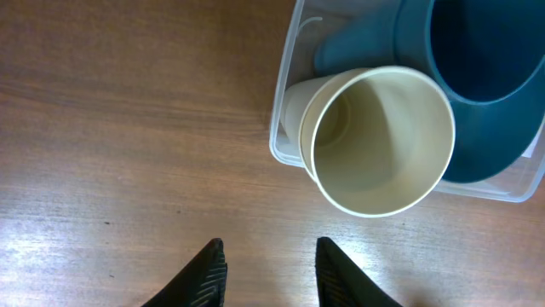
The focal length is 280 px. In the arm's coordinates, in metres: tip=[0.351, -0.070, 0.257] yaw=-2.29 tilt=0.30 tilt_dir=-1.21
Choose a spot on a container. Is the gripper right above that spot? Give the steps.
Container: at (320, 16)
Spot straight below the gripper: (242, 140)
Offset right in the image: about 0.096 m
Offset up in the image: about 0.151 m
Image right, in the arm's axes = (cos(yaw), sin(yaw)) = (cos(-2.29), sin(-2.29)) = (-0.659, -0.752)
Image up, in the arm's axes = (-sin(yaw), cos(yaw)) = (0.752, -0.659)
Move = offset right * image right + offset up * image up = 0.096 * (-0.659, -0.752) + 0.151 * (0.752, -0.659) = (0.050, -0.172) m
Goal = tip + move = (0.351, -0.070) + (0.050, -0.172) = (0.401, -0.242) m
Distance to move = sqrt(0.050^2 + (-0.172)^2) = 0.179 m
Lined up (within 0.02 m)? 0.179 >= 0.02, so no
